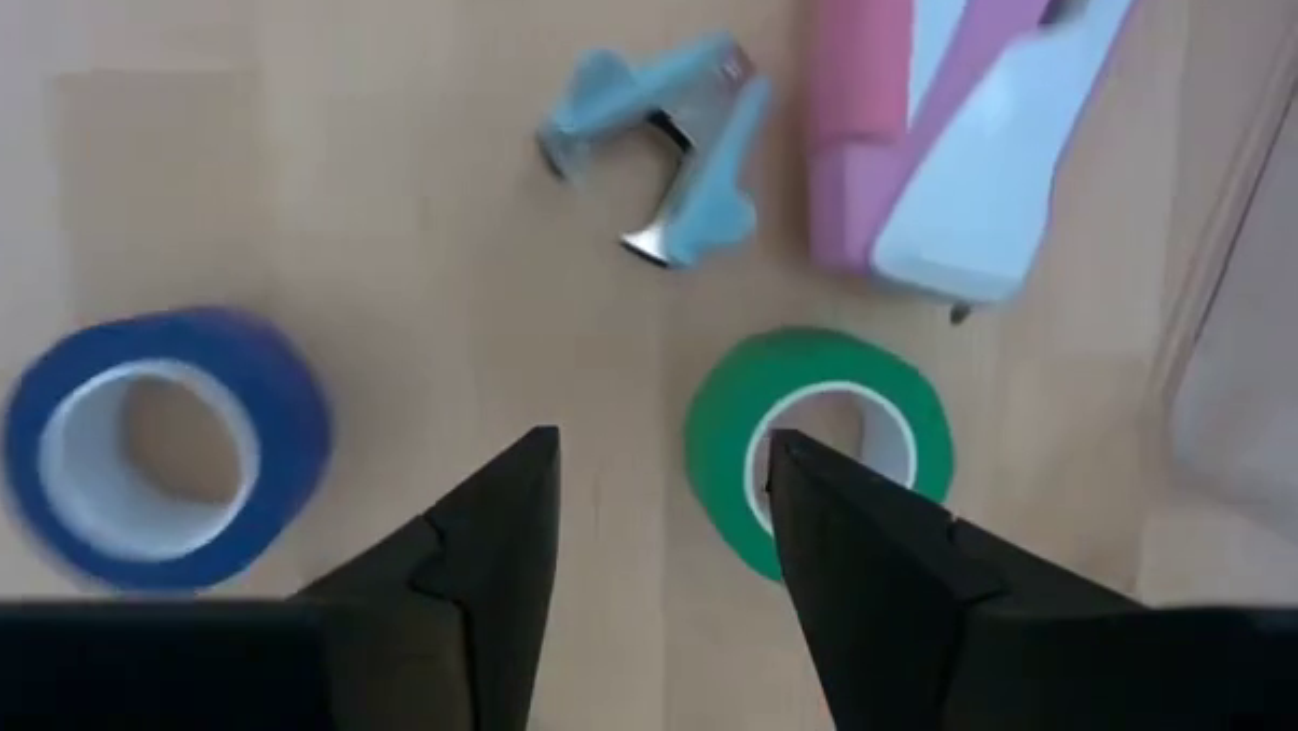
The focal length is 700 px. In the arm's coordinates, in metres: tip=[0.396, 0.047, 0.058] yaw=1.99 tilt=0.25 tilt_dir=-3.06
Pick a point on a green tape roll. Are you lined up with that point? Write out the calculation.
Green tape roll: pixel (729, 434)
Going straight down, the gripper lands at: (622, 377)
Error right in the picture ≈ 0.024 m
Error up in the picture ≈ -0.012 m
Picture right, in the arm's axes = (cos(yaw), sin(yaw)) = (cos(1.99), sin(1.99)) = (-0.407, 0.913)
Picture up, in the arm's axes = (-sin(yaw), cos(yaw)) = (-0.913, -0.407)
Move = error right × picture right + error up × picture up = 0.024 × (-0.407, 0.913) + (-0.012) × (-0.913, -0.407) = (0.001, 0.027) m
Target = tip + move = (0.396, 0.047) + (0.001, 0.027) = (0.397, 0.074) m
Length of the move = √(0.001² + 0.027²) = 0.027 m
Lined up (within 0.02 m)? 0.027 ≥ 0.02, so no
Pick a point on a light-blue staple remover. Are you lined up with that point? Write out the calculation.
Light-blue staple remover: pixel (719, 184)
Going straight down, the gripper lands at: (622, 377)
Error right in the picture ≈ 0.019 m
Error up in the picture ≈ 0.047 m
Picture right, in the arm's axes = (cos(yaw), sin(yaw)) = (cos(1.99), sin(1.99)) = (-0.407, 0.913)
Picture up, in the arm's axes = (-sin(yaw), cos(yaw)) = (-0.913, -0.407)
Move = error right × picture right + error up × picture up = 0.019 × (-0.407, 0.913) + 0.047 × (-0.913, -0.407) = (-0.051, -0.002) m
Target = tip + move = (0.396, 0.047) + (-0.051, -0.002) = (0.345, 0.045) m
Length of the move = √((-0.051)² + (-0.002)²) = 0.051 m
Lined up (within 0.02 m)? 0.051 ≥ 0.02, so no
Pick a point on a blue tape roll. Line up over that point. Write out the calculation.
Blue tape roll: pixel (162, 445)
Going straight down, the gripper lands at: (622, 377)
Error right in the picture ≈ -0.115 m
Error up in the picture ≈ -0.015 m
Picture right, in the arm's axes = (cos(yaw), sin(yaw)) = (cos(1.99), sin(1.99)) = (-0.407, 0.913)
Picture up, in the arm's axes = (-sin(yaw), cos(yaw)) = (-0.913, -0.407)
Move = error right × picture right + error up × picture up = -0.115 × (-0.407, 0.913) + (-0.015) × (-0.913, -0.407) = (0.060, -0.099) m
Target = tip + move = (0.396, 0.047) + (0.060, -0.099) = (0.456, -0.052) m
Length of the move = √(0.060² + (-0.099)²) = 0.116 m
Lined up before moving (within 0.02 m)? 0.116 ≥ 0.02, so no
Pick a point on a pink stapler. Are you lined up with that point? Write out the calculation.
Pink stapler: pixel (954, 117)
Going straight down, the gripper lands at: (622, 377)
Error right in the picture ≈ 0.063 m
Error up in the picture ≈ 0.060 m
Picture right, in the arm's axes = (cos(yaw), sin(yaw)) = (cos(1.99), sin(1.99)) = (-0.407, 0.913)
Picture up, in the arm's axes = (-sin(yaw), cos(yaw)) = (-0.913, -0.407)
Move = error right × picture right + error up × picture up = 0.063 × (-0.407, 0.913) + 0.060 × (-0.913, -0.407) = (-0.080, 0.033) m
Target = tip + move = (0.396, 0.047) + (-0.080, 0.033) = (0.316, 0.080) m
Length of the move = √((-0.080)² + 0.033²) = 0.087 m
Lined up (within 0.02 m)? 0.087 ≥ 0.02, so no
